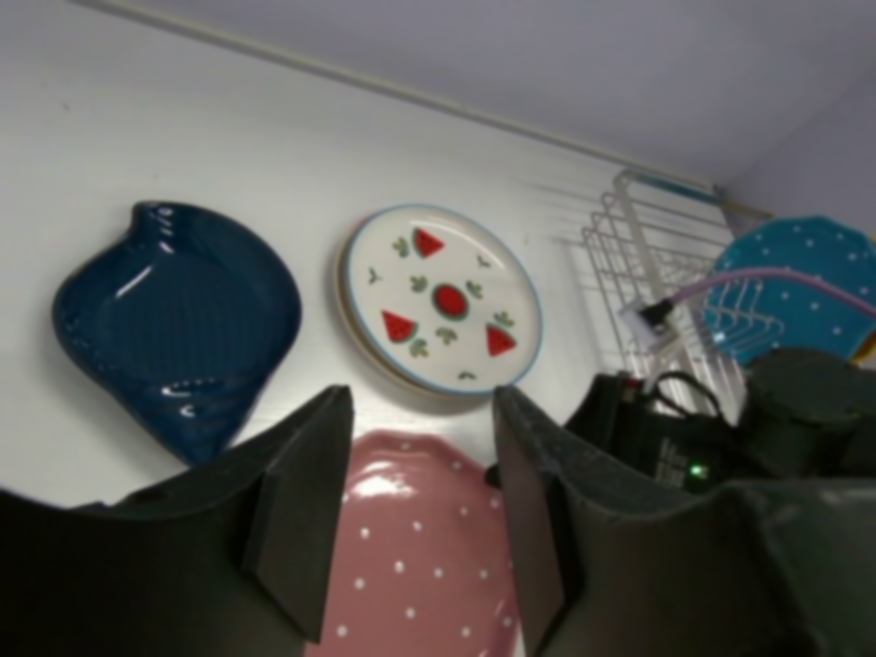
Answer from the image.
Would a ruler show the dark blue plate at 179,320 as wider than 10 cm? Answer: yep
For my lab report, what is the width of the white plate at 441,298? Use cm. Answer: The white plate at 441,298 has a width of 20.3 cm.
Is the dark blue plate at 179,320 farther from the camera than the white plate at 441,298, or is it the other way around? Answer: Of the pair the dark blue plate at 179,320 and the white plate at 441,298, the one farther out is the white plate.
